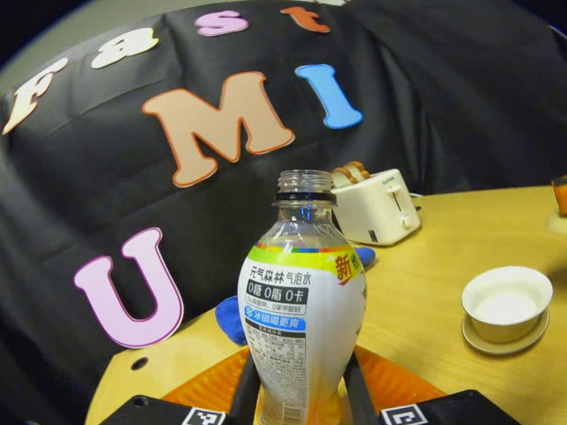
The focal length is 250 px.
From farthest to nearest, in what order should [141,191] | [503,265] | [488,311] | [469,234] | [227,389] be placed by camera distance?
[141,191] > [469,234] > [503,265] > [488,311] > [227,389]

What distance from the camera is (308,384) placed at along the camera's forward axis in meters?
0.086

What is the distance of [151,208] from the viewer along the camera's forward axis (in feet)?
1.724

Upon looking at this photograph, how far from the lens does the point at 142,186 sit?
52.0cm

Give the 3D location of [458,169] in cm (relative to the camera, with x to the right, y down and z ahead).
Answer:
(67.4, -22.0, 78.4)

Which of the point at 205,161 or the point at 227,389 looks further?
the point at 205,161

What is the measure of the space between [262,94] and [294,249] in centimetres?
66.2

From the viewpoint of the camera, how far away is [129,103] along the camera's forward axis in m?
0.506

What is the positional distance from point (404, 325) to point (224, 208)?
48.0cm

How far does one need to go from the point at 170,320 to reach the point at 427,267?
0.565 metres

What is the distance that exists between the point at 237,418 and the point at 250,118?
0.662 metres

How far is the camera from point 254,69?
0.625 meters

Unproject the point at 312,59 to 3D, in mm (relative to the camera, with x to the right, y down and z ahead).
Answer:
(86, -608, 696)

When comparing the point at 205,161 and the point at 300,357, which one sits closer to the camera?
the point at 300,357

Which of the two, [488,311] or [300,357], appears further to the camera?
[488,311]

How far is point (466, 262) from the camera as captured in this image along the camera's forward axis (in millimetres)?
289

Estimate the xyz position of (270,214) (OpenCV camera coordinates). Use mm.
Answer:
(-33, 6, 633)

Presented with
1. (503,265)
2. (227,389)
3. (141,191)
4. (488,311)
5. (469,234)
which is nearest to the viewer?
(227,389)

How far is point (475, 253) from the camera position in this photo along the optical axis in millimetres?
298

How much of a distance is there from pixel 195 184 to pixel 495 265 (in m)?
0.610

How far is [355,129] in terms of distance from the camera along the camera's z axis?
74.7 cm

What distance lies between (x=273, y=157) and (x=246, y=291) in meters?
0.584

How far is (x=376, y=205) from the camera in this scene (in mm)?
467
